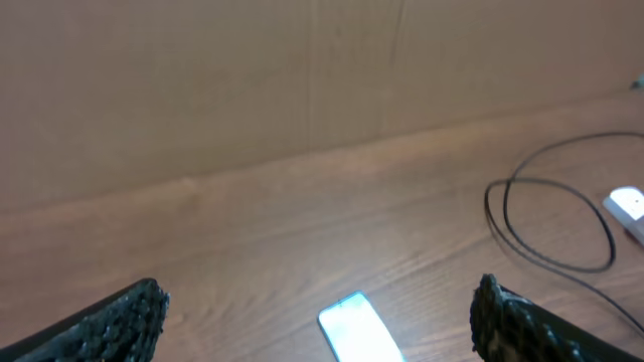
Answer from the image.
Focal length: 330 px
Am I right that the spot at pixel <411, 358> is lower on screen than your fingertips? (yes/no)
yes
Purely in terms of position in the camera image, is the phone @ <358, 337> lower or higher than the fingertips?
lower
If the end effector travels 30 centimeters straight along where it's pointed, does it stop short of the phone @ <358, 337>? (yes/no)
no
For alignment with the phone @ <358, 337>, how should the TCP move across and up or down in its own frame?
5.0 centimeters right / 31.1 centimeters down
